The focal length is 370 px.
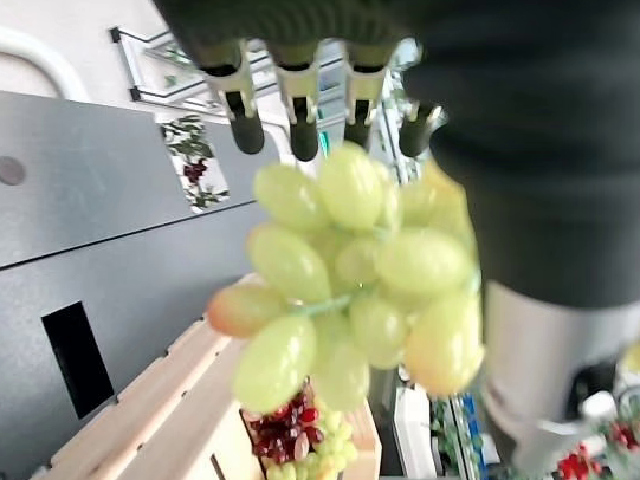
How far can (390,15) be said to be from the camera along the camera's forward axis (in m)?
0.064

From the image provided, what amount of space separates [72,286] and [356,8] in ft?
1.123

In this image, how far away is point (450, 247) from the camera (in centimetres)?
10.9

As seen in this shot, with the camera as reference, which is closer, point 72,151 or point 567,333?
point 567,333

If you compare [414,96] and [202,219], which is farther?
[202,219]

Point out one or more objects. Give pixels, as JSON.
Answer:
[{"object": "grapes", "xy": [347, 278]}]

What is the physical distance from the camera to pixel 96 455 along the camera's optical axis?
249 mm

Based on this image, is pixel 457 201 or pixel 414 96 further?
pixel 457 201

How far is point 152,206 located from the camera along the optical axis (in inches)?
17.31

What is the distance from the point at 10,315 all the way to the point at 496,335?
32.8 centimetres

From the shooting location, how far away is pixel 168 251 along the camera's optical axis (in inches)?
17.39

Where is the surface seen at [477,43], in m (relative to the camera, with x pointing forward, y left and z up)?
(0.052, -0.022, 0.027)

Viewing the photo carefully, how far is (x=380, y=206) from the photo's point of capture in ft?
0.401

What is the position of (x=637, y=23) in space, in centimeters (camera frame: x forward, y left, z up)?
(4.2, -3.7, 2.5)

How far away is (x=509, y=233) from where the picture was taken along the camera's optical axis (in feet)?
0.209

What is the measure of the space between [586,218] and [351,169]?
0.076 metres

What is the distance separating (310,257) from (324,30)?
0.065 meters

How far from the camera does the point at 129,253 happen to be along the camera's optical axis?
390mm
